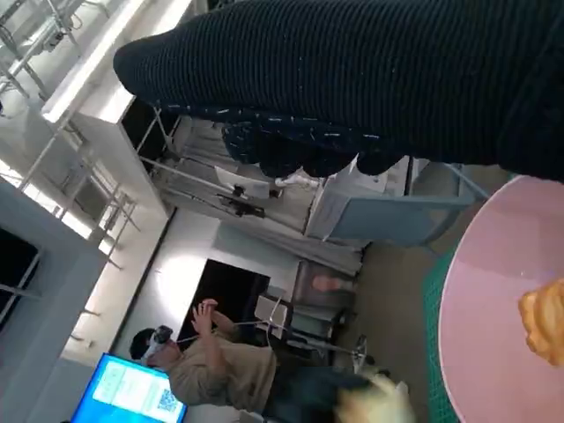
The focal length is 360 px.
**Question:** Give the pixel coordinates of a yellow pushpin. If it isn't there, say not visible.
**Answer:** not visible

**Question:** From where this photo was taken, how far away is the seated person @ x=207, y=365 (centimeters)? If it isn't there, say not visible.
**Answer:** 159.8 centimeters.

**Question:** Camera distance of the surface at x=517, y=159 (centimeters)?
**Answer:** 6.3 centimeters.

